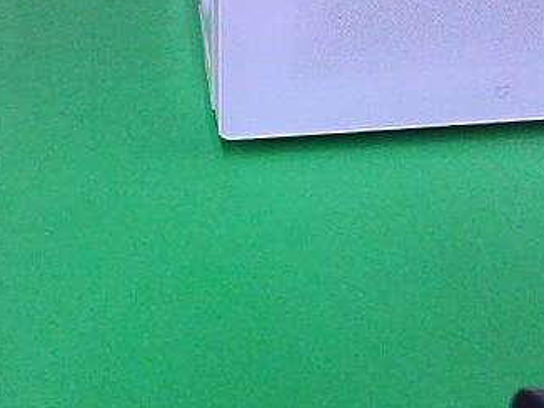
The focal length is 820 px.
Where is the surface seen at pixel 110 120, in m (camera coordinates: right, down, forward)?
(-0.117, -0.061, 0.594)

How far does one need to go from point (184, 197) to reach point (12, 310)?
0.136 m

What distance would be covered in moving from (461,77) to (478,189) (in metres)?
0.072

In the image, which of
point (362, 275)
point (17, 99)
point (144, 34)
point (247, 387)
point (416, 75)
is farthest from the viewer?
point (144, 34)

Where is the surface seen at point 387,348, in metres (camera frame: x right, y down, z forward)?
(0.062, 0.079, 0.454)

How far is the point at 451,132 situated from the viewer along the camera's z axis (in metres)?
0.586

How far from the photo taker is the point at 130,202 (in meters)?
0.533

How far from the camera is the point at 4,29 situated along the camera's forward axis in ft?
2.232

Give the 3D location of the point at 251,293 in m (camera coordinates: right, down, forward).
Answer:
(-0.012, 0.053, 0.479)

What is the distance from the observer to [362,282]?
0.488 metres

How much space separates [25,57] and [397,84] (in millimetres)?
298

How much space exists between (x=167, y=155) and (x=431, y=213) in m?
0.178

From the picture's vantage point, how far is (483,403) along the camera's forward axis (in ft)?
1.418

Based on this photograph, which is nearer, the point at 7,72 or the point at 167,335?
the point at 167,335

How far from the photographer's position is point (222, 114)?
54.5cm

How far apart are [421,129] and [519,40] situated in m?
0.085

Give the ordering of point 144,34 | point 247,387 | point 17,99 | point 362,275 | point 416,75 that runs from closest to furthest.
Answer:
point 247,387, point 362,275, point 416,75, point 17,99, point 144,34

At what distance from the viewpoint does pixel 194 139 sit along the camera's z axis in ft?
1.902

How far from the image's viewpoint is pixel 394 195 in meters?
0.541

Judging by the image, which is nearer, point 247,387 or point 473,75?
point 247,387

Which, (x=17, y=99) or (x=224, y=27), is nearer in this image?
(x=224, y=27)

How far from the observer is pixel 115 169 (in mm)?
555

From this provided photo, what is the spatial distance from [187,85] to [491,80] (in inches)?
8.45
